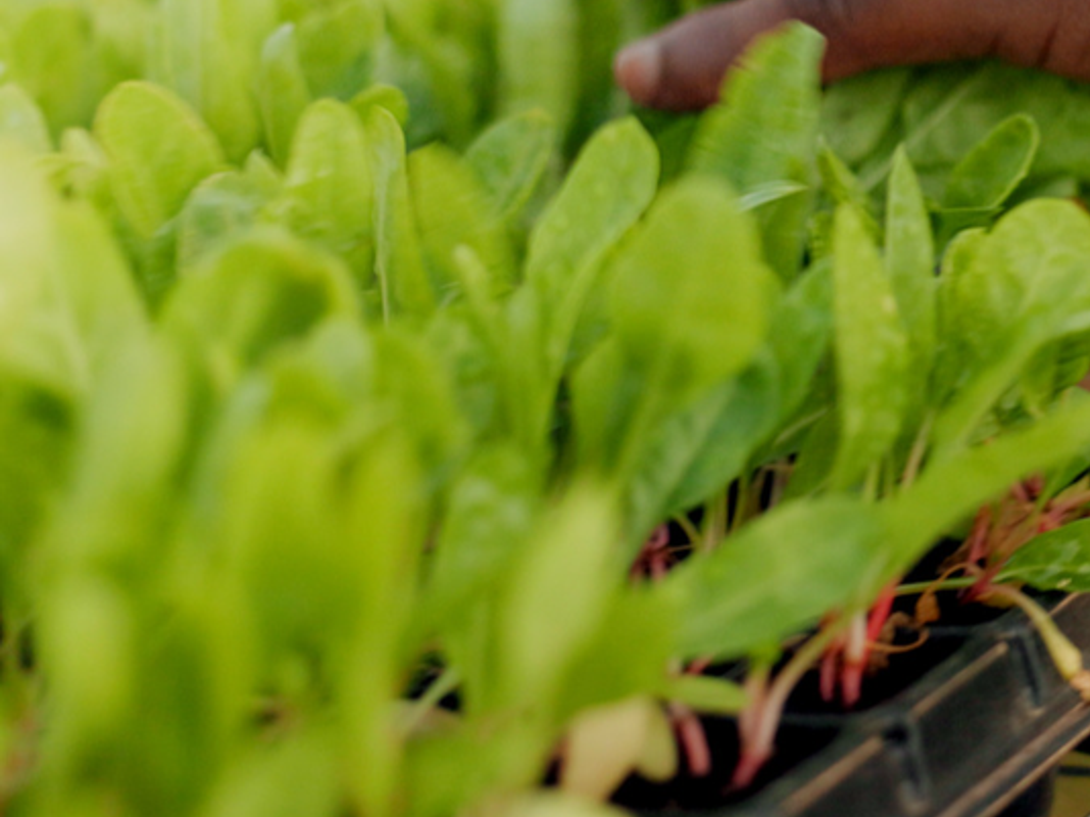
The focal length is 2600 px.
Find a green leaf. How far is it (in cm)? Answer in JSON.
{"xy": [582, 242], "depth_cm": 41.5}
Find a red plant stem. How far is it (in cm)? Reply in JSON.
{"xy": [772, 705], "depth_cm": 39.7}
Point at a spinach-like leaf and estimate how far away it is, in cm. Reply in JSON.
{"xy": [676, 315], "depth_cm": 38.0}
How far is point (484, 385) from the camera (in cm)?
39.9
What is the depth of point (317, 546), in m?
0.34
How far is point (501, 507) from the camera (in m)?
0.37
